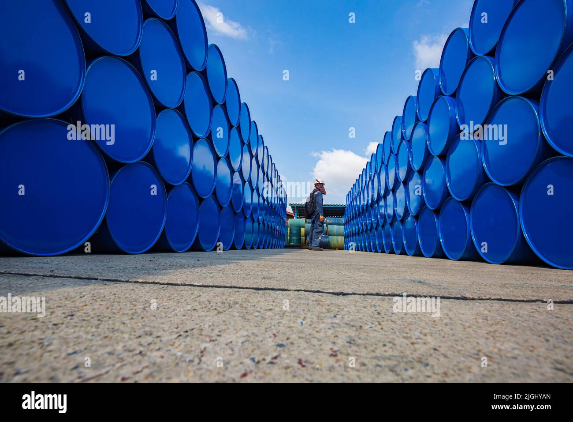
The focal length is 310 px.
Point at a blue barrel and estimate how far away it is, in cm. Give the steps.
Pixel: (117, 110)
Endpoints: (103, 57), (131, 162)
Size in the image = √((131 − 103)² + (162 − 57)²) = 109 px
Real size ≈ 58.5 cm
Depth = focal length × real size / size in the image = 310 × 58.5 / 109 = 166.4 cm
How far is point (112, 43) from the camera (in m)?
1.615
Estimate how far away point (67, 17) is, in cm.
139.6
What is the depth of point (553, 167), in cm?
159.4
